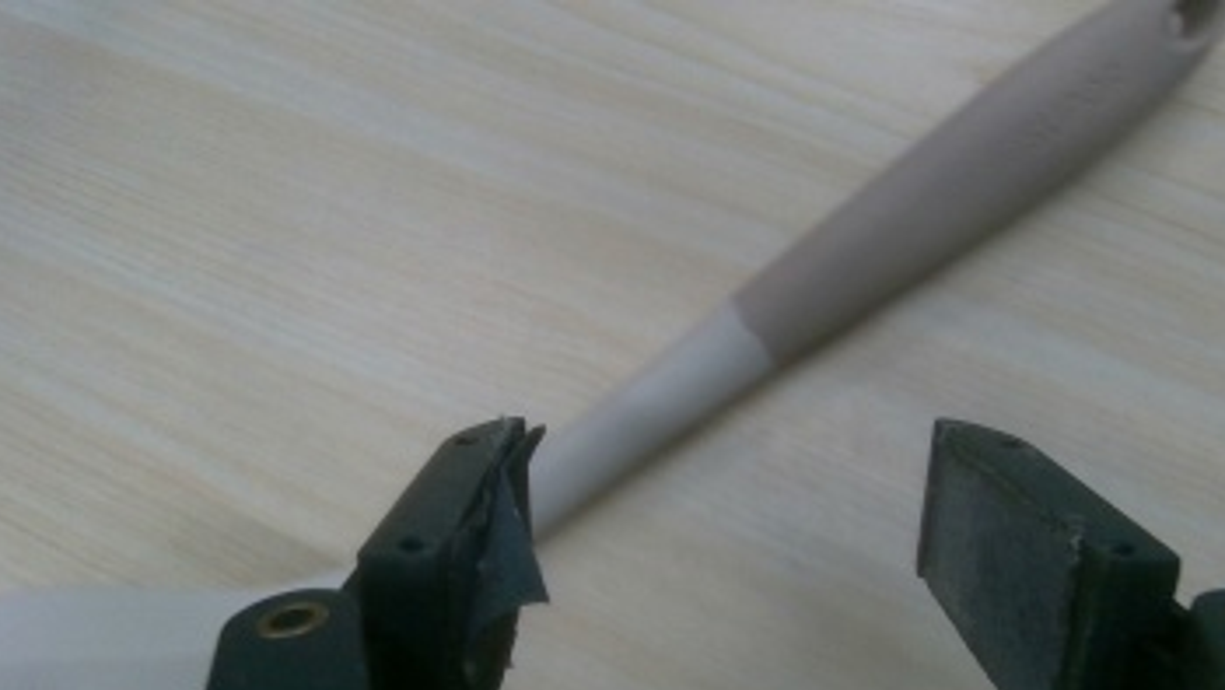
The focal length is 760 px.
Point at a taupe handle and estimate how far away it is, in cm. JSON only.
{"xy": [1058, 110], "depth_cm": 14.8}
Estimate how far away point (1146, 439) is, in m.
0.14
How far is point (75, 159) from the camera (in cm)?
18.0
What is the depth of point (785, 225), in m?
0.15
